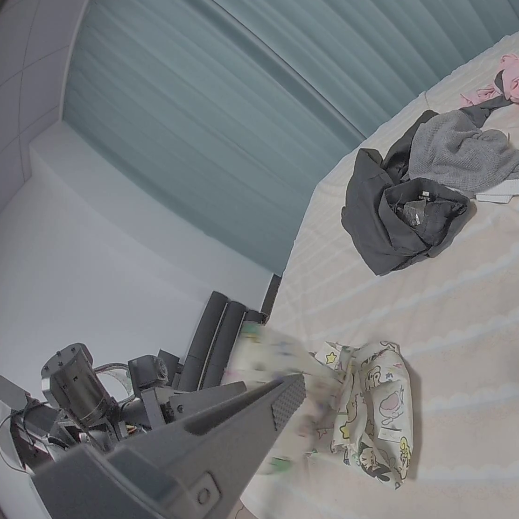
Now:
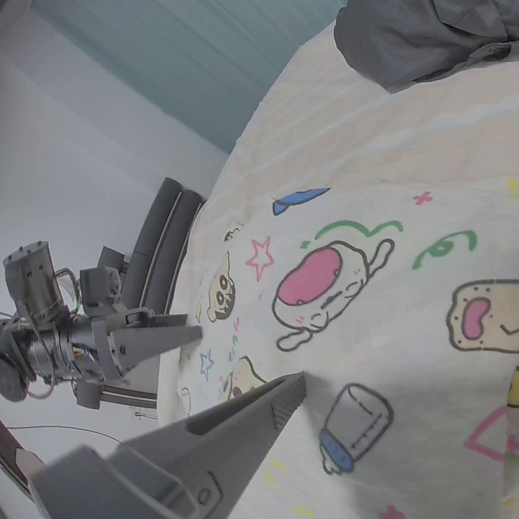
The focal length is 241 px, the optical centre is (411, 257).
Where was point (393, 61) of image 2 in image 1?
[376, 261]
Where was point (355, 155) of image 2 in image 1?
[366, 318]
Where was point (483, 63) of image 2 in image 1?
[421, 259]
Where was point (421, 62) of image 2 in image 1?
[390, 262]
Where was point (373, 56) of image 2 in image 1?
[366, 255]
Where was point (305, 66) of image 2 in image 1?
[324, 217]
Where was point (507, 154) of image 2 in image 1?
[424, 325]
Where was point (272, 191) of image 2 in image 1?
[323, 331]
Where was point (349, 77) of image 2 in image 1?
[357, 250]
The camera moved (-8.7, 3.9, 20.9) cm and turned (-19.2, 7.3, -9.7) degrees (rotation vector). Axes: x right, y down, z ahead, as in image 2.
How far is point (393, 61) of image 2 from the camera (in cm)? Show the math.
Match in image 1: (376, 261)
Lens distortion: too large to triangulate
Depth ≈ 19.3 cm
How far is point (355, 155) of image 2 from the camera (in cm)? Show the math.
Match in image 1: (366, 318)
Lens distortion: too large to triangulate
Depth ≈ 19.8 cm
